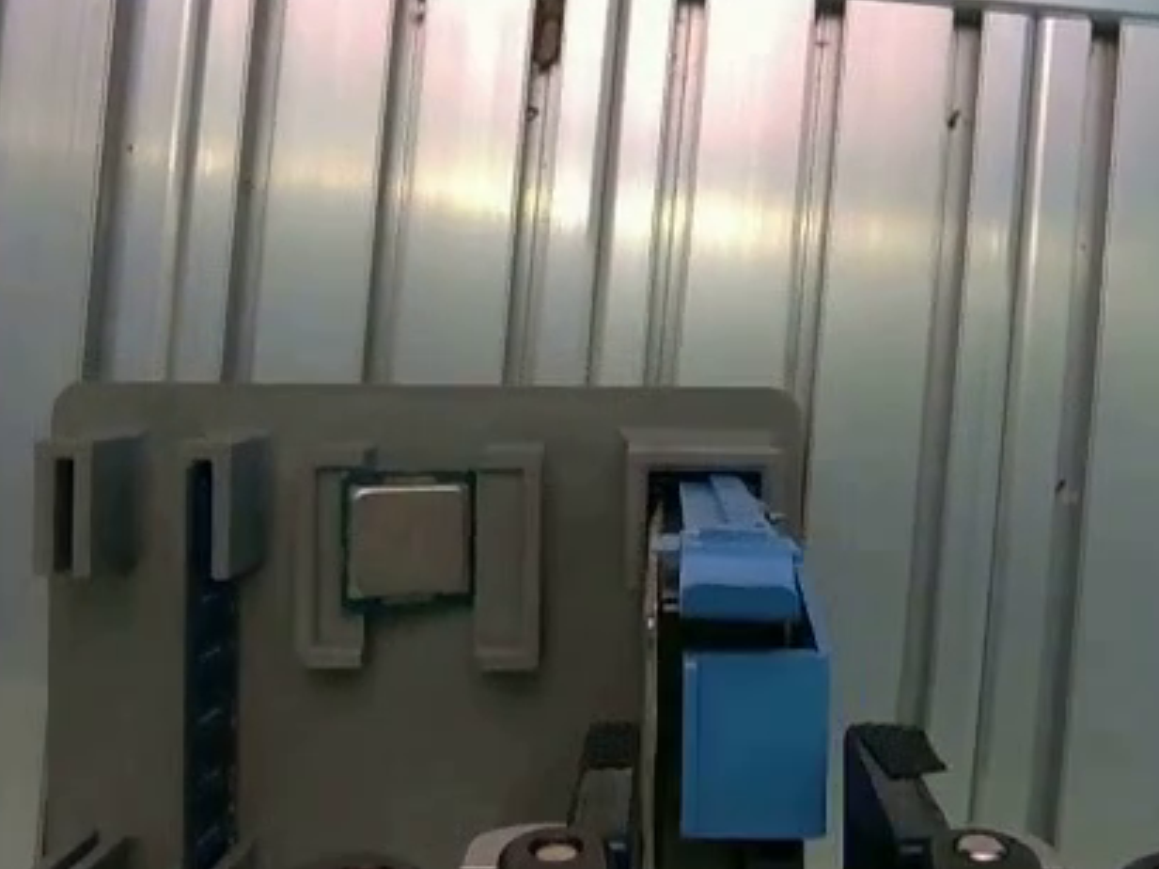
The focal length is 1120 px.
For this image, determine the depth of the small square chip.
(A) 11.8 inches (B) 24.1 inches
Answer: (A)
Tell me the width of the small square chip in the real world.
(A) 0.3 inches (B) 1.2 inches (C) 2.7 inches (D) 0.6 inches
Answer: (B)
